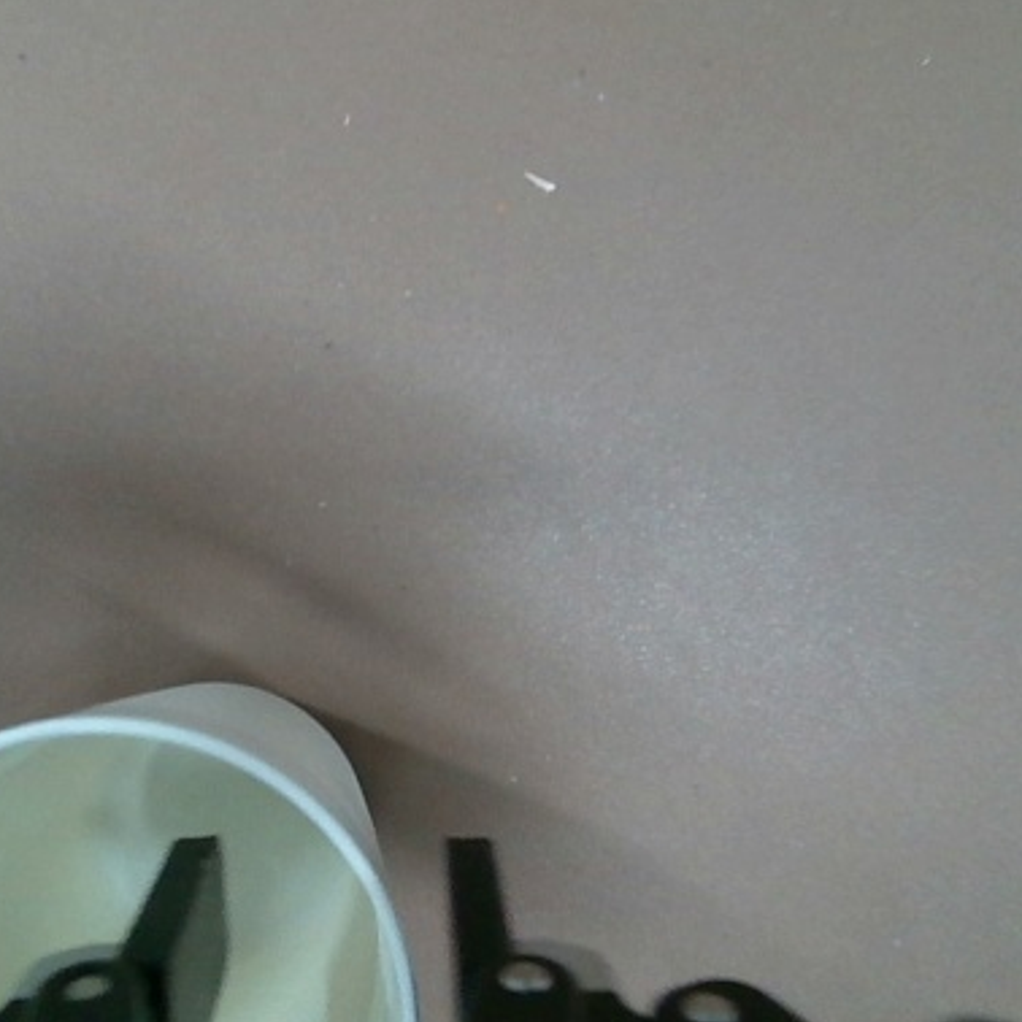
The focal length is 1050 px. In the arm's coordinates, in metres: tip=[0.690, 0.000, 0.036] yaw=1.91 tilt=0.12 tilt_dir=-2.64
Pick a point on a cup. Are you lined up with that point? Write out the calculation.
Cup: at (12, 855)
Where the gripper would land: (347, 815)
Offset right in the picture ≈ -0.055 m
Offset up in the picture ≈ 0.003 m
Picture right, in the arm's axes = (cos(yaw), sin(yaw)) = (cos(1.91), sin(1.91)) = (-0.333, 0.943)
Picture up, in the arm's axes = (-sin(yaw), cos(yaw)) = (-0.943, -0.333)
Move = offset right × picture right + offset up × picture up = -0.055 × (-0.333, 0.943) + 0.003 × (-0.943, -0.333) = (0.015, -0.053) m
New position = tip + move = (0.690, 0.000) + (0.015, -0.053) = (0.705, -0.053) m
Length of the move = √(0.015² + (-0.053)²) = 0.055 m
Lined up (within 0.02 m)? 0.055 ≥ 0.02, so no
